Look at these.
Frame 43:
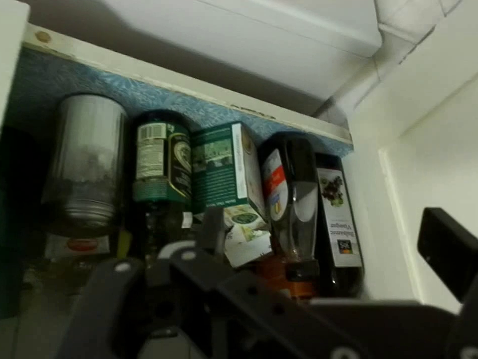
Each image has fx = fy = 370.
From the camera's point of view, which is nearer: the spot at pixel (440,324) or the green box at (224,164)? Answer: The spot at pixel (440,324)
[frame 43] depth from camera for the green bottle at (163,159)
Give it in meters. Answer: 0.383 m
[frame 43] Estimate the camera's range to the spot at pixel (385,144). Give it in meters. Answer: 0.426 m
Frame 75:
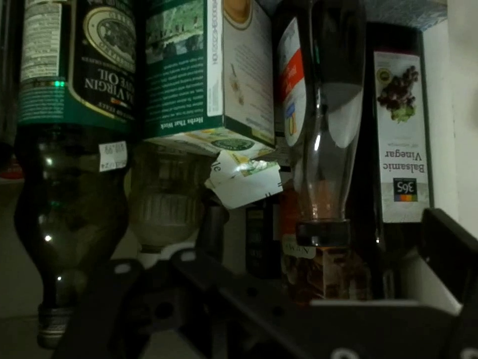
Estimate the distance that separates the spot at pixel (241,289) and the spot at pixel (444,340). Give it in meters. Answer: 0.047 m
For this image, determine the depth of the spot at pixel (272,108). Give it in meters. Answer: 0.289 m
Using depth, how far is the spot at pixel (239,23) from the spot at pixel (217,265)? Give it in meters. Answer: 0.191 m
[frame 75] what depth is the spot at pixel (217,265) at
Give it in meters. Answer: 0.109 m
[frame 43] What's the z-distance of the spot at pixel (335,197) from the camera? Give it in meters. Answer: 0.508 m
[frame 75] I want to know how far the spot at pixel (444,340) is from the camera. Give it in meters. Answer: 0.078 m
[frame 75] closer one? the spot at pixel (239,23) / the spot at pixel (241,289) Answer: The spot at pixel (241,289)
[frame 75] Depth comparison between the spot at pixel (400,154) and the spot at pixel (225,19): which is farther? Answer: The spot at pixel (400,154)
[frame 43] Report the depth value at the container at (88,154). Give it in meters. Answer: 0.360 m
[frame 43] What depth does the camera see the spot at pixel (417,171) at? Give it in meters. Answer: 0.377 m
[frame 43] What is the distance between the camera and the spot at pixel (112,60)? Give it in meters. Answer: 0.362 m
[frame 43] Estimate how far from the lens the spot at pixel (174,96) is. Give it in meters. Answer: 0.400 m
